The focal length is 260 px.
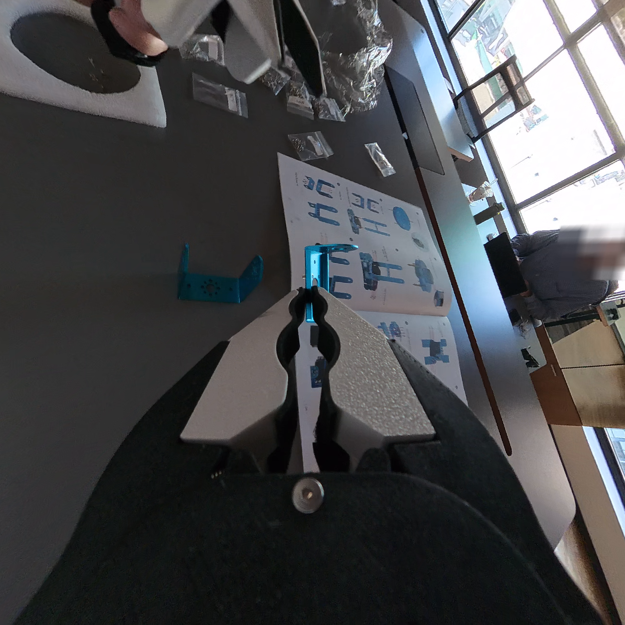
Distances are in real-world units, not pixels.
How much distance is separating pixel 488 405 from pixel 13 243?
58.3cm

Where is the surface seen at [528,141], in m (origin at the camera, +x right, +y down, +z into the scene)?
(2.334, -1.845, 2.834)

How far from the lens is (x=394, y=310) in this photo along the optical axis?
0.365 meters

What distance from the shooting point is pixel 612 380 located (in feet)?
8.636

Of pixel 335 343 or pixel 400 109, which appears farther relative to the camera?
pixel 400 109

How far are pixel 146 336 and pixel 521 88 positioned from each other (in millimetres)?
3000

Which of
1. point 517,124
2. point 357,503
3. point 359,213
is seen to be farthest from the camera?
point 517,124

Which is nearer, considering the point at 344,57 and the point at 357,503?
the point at 357,503

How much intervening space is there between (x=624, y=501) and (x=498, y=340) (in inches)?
143.14

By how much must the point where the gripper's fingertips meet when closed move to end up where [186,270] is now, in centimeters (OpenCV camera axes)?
(-9.2, -1.8, 4.2)

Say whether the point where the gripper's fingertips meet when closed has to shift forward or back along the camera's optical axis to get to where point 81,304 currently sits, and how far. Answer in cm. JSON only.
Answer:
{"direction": "forward", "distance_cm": 4.0}

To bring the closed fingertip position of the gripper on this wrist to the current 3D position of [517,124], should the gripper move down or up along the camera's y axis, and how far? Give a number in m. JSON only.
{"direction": "up", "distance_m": 2.061}

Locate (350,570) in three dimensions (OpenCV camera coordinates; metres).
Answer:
(0.006, 0.041, 0.041)

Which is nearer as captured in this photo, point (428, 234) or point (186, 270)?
point (186, 270)

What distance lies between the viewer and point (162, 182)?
0.249 metres

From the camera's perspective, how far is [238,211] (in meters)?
0.283

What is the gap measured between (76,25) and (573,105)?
3.957 meters

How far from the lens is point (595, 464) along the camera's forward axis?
7.796ft

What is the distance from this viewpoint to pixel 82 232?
205mm

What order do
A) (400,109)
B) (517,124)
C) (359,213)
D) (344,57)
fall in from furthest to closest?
1. (517,124)
2. (400,109)
3. (344,57)
4. (359,213)

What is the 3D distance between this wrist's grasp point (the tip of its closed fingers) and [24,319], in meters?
0.193

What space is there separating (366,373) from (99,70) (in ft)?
1.206

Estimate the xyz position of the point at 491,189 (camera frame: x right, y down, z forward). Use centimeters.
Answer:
(109.1, -75.1, 160.3)

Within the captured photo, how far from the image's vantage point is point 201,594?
0.129ft

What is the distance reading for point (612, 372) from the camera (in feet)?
9.088

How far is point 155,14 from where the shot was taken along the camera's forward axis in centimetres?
13.3

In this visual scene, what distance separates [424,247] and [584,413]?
2900 mm
